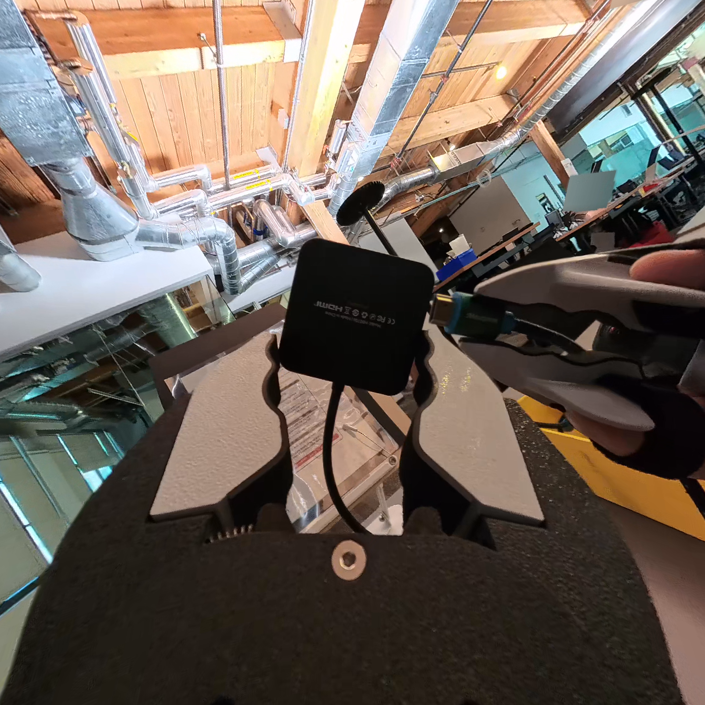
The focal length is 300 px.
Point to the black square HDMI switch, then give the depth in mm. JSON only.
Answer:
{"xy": [354, 316], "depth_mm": 126}

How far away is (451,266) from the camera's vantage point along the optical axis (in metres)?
2.438

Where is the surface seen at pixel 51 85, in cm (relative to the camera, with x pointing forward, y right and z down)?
(137.2, -139.4, -123.9)

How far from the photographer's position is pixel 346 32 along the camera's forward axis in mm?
2014

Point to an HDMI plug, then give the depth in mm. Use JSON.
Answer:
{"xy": [471, 314], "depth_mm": 137}

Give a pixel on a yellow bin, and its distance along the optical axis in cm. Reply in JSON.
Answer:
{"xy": [610, 492], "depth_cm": 33.5}

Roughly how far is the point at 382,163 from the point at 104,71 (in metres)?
3.223

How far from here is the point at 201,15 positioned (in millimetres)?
1913

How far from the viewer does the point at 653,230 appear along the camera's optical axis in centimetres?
377.4

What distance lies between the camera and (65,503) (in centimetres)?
461.3

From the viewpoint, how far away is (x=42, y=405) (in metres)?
4.078

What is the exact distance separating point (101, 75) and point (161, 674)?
2559mm

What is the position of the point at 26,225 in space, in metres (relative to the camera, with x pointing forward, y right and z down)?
(2.379, -2.625, -1.021)

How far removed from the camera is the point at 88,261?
244.9 centimetres

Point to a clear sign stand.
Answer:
(343, 450)

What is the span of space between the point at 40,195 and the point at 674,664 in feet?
12.551

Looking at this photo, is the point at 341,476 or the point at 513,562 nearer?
the point at 513,562

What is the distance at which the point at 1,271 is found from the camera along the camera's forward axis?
201.7 centimetres

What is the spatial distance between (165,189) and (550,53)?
18.490 feet

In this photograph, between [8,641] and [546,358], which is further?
[8,641]

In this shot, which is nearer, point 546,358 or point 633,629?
point 633,629
